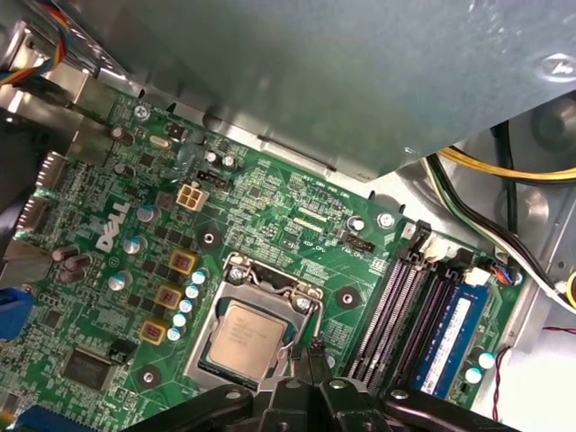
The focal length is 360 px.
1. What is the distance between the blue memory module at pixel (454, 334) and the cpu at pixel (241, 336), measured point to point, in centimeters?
9.8 cm.
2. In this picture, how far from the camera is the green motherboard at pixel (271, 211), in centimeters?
17.9 cm.
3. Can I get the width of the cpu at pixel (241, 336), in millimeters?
31 mm.
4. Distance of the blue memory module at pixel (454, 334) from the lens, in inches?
6.3 in.
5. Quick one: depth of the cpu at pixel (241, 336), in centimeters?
17.2 cm.
